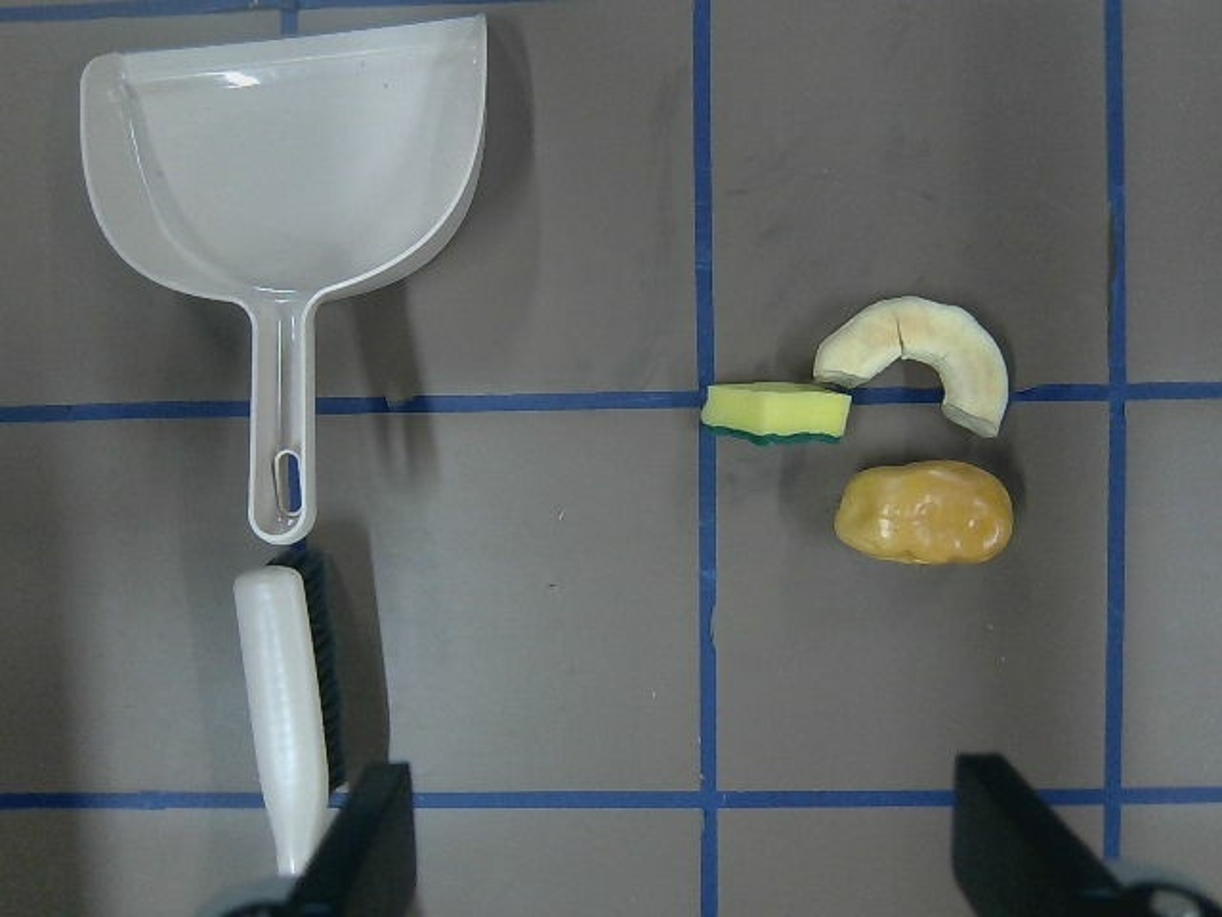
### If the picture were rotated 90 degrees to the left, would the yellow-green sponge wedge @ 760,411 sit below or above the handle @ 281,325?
above

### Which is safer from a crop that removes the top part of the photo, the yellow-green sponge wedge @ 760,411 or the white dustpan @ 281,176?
the yellow-green sponge wedge

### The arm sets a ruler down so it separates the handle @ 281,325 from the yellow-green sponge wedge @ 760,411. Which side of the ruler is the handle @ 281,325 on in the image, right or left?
left

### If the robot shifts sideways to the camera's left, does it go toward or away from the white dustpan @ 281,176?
toward

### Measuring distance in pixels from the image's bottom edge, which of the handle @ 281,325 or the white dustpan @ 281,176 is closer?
the handle

